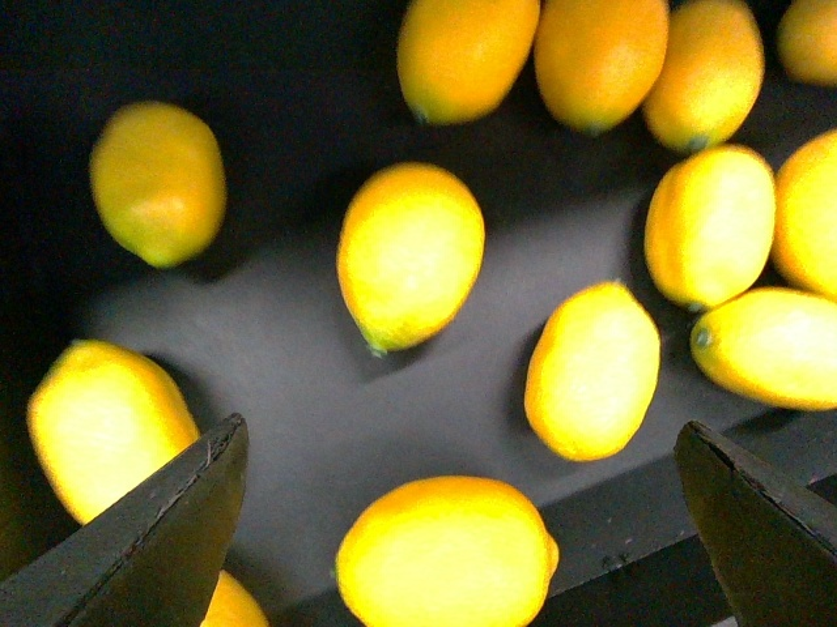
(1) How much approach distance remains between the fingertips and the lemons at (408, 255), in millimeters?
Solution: 114 mm forward.
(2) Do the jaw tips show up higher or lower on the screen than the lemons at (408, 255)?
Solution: The jaw tips are lower in the image.
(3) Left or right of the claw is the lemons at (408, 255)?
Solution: Confirmed: left.
